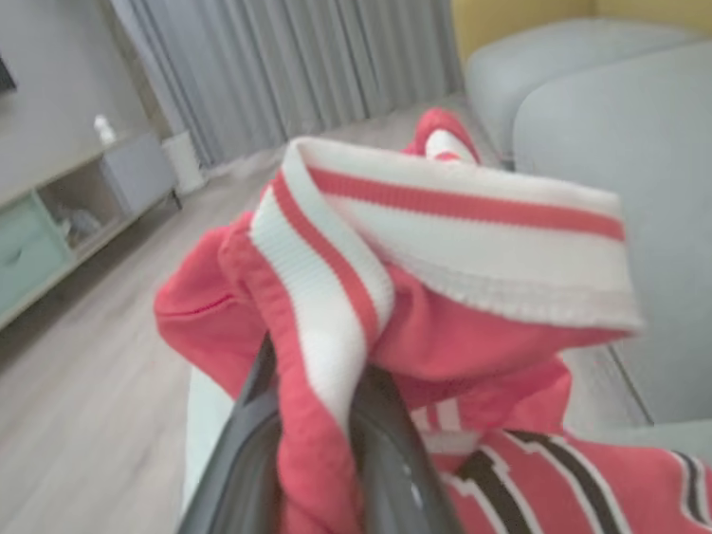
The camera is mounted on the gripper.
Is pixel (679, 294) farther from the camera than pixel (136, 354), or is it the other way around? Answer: pixel (136, 354)
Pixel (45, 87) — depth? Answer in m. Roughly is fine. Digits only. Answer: 2.3
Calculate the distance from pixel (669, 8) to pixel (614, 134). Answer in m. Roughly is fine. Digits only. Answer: 1.2
